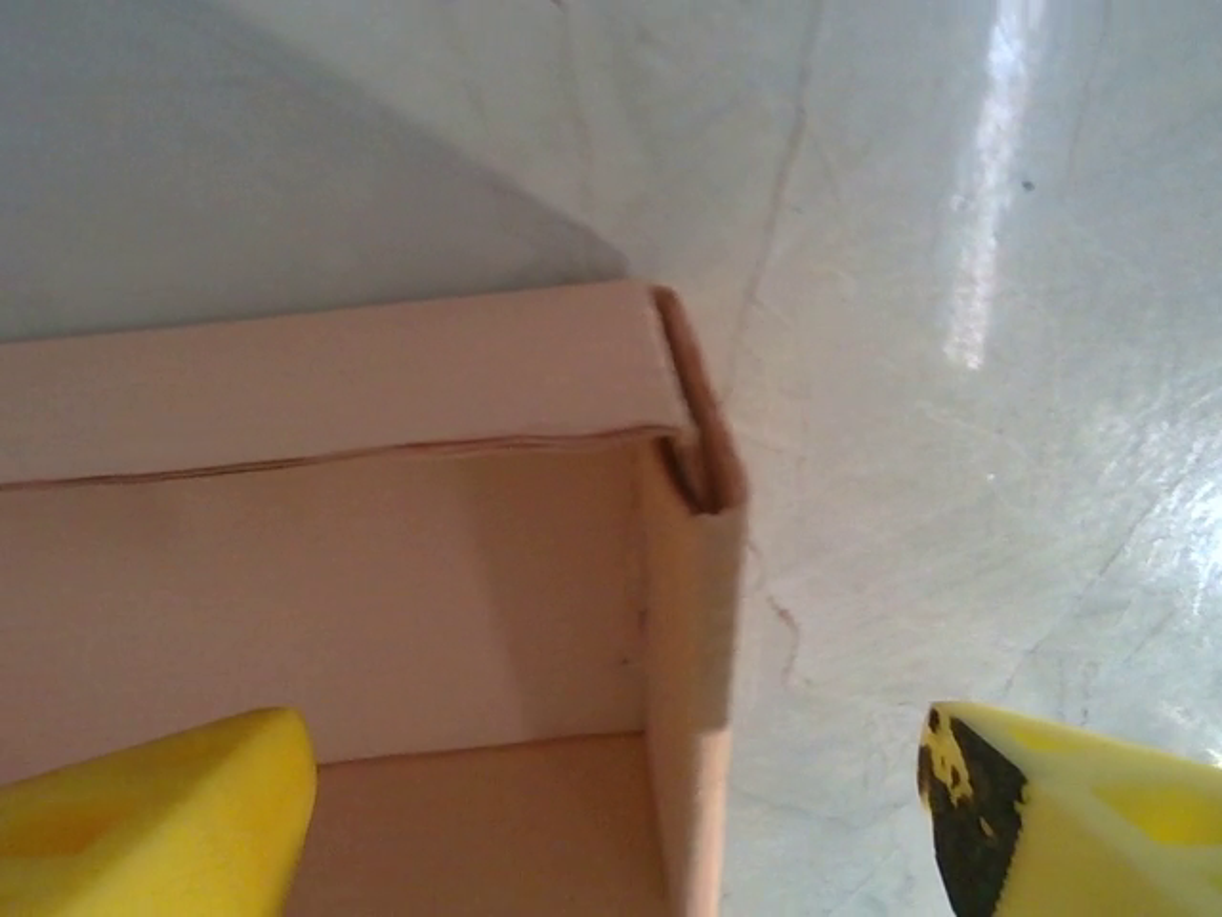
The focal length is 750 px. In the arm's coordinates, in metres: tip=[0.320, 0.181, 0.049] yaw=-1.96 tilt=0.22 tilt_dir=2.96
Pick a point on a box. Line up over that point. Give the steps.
Box: pixel (434, 526)
Going straight down, the gripper lands at: (601, 539)
Offset right in the image ≈ -0.026 m
Offset up in the image ≈ 0.005 m
Image right, in the arm's axes = (cos(yaw), sin(yaw)) = (cos(-1.96), sin(-1.96)) = (-0.379, -0.925)
Image up, in the arm's axes = (-sin(yaw), cos(yaw)) = (0.925, -0.379)
Move = offset right * image right + offset up * image up = -0.026 * (-0.379, -0.925) + 0.005 * (0.925, -0.379) = (0.014, 0.022) m
Target = tip + move = (0.320, 0.181) + (0.014, 0.022) = (0.334, 0.203) m
Length of the move = sqrt(0.014^2 + 0.022^2) = 0.026 m
Already lined up (within 0.02 m)? 0.026 >= 0.02, so no
